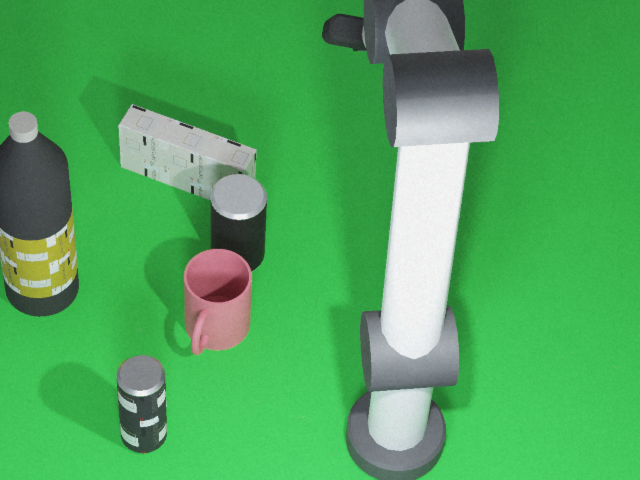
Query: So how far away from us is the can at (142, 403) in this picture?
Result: 2.16m
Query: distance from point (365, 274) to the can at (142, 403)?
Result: 0.38m
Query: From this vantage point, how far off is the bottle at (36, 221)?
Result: 2.20m
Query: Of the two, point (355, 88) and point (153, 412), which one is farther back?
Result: point (355, 88)
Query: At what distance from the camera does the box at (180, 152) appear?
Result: 2.41m
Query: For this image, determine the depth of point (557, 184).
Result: 2.50m
